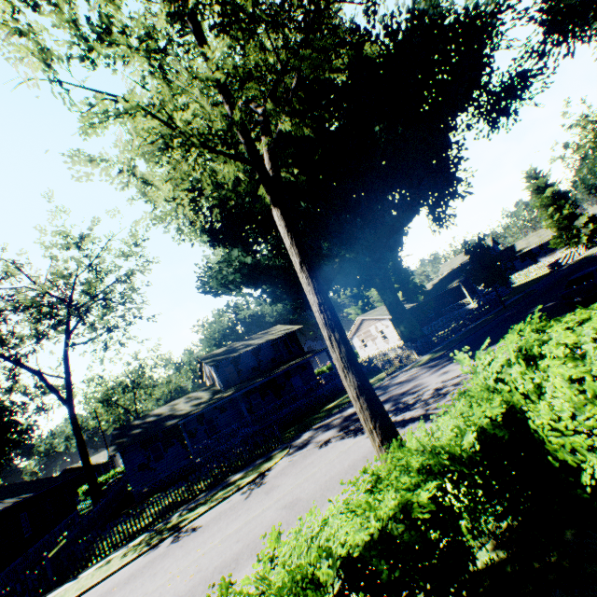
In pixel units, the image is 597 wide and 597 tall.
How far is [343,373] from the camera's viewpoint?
845cm

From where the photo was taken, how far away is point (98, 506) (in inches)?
934

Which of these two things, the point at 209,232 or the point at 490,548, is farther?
the point at 209,232

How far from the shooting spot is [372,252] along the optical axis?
2531cm

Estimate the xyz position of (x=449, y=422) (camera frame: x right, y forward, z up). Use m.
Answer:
(2.62, 5.19, -2.15)

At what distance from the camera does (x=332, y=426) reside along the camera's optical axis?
1789 cm

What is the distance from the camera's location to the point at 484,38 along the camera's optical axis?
19.1 metres

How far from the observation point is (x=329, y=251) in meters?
24.7

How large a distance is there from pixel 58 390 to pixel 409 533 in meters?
40.2

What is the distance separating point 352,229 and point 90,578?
25501mm

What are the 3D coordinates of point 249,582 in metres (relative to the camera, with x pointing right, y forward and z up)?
(-0.59, 3.58, -3.40)

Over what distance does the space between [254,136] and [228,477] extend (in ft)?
63.4

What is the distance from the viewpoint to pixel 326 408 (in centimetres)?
2492

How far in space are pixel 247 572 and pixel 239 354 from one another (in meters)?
24.4

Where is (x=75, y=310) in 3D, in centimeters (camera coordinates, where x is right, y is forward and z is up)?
(-2349, 3139, -123)

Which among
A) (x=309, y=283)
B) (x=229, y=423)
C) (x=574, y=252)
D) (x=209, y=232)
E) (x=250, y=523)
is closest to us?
(x=309, y=283)

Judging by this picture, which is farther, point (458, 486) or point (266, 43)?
point (266, 43)

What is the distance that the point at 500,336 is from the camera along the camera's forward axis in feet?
64.0

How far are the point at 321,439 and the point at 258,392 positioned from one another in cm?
1672

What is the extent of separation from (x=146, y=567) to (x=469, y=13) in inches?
1396

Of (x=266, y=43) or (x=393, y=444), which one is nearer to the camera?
(x=393, y=444)

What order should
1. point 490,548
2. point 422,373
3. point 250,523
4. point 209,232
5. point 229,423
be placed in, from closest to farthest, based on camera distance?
1. point 490,548
2. point 250,523
3. point 422,373
4. point 209,232
5. point 229,423

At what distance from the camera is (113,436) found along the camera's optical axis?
28.5 metres
